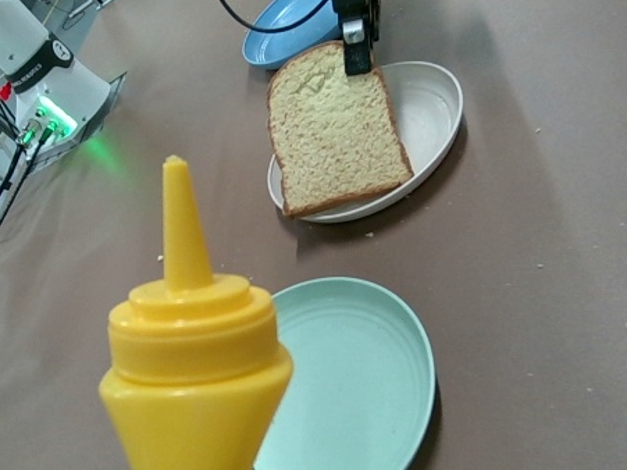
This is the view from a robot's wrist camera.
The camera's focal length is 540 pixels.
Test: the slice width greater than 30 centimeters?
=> no
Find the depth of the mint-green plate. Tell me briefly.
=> Relative to the camera, the mint-green plate sits at a depth of 37.0 centimeters.
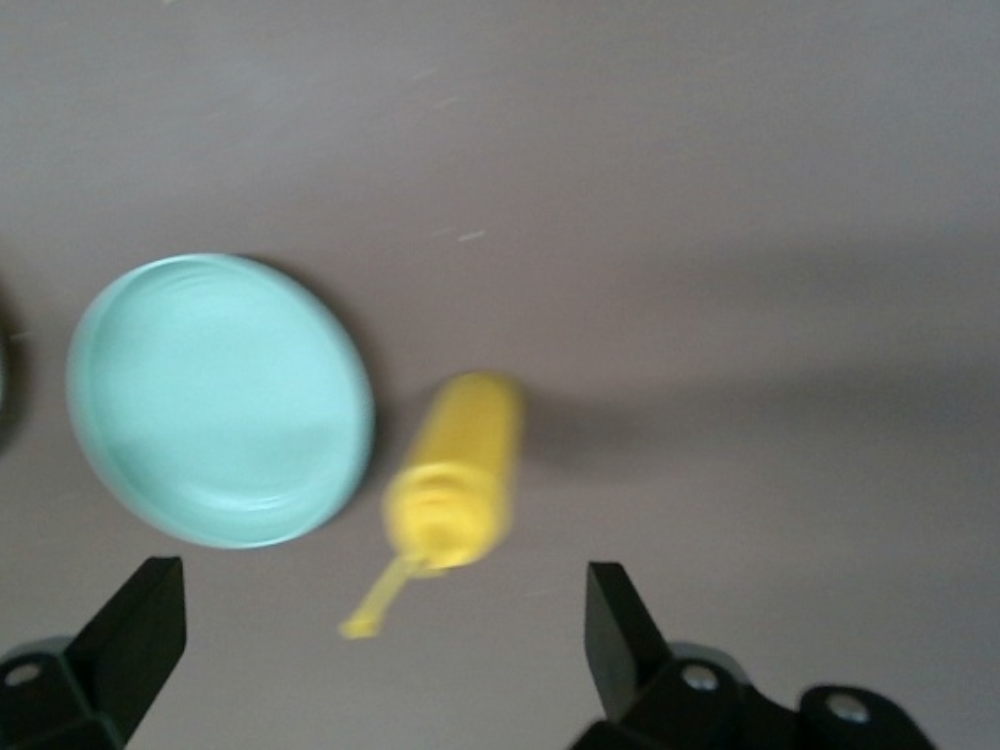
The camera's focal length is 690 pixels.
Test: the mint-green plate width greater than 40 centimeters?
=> no
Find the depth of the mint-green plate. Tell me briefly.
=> Relative to the camera, the mint-green plate sits at a depth of 45.6 centimeters.
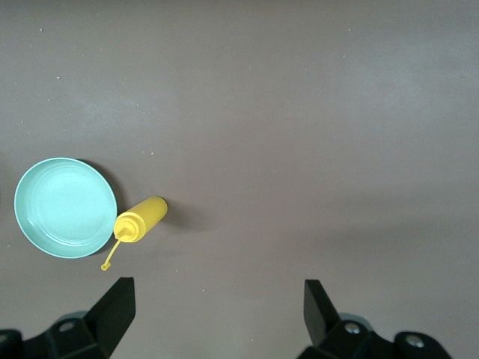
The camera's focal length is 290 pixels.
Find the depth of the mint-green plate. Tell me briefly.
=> Relative to the camera, the mint-green plate sits at a depth of 56.8 centimeters.
